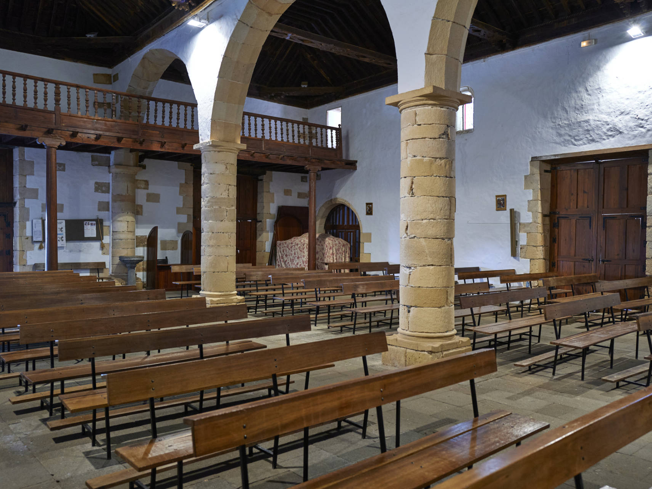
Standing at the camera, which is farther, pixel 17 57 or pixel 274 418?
pixel 17 57

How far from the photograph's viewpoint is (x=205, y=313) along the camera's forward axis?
4.68 meters

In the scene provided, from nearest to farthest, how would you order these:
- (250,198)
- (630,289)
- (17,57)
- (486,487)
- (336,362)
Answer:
(486,487)
(336,362)
(630,289)
(17,57)
(250,198)

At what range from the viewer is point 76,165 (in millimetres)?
13011

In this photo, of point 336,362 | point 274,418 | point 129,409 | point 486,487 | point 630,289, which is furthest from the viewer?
point 630,289

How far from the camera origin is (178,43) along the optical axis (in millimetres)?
10511

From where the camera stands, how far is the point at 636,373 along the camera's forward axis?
447 centimetres

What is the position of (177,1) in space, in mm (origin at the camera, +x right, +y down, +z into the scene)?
(-2572, -4205, 9174)

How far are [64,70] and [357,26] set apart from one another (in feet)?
23.8

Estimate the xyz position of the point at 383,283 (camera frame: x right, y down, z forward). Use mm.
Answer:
(866, 591, 7892)

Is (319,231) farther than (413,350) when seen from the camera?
Yes

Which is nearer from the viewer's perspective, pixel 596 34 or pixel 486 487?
pixel 486 487

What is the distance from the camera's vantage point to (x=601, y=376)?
4930 millimetres

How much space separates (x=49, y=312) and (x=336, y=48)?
9231 millimetres

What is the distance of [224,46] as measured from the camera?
28.8 ft

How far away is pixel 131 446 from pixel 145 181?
12.3 meters

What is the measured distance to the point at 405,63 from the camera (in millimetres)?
5279

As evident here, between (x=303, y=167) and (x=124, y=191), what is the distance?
497 centimetres

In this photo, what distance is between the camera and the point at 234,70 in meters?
8.89

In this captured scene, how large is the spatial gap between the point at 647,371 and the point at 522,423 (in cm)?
293

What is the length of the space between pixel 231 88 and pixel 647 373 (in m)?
7.26

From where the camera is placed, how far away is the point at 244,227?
15963mm

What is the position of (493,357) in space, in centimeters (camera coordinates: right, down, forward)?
(97, 65, 302)
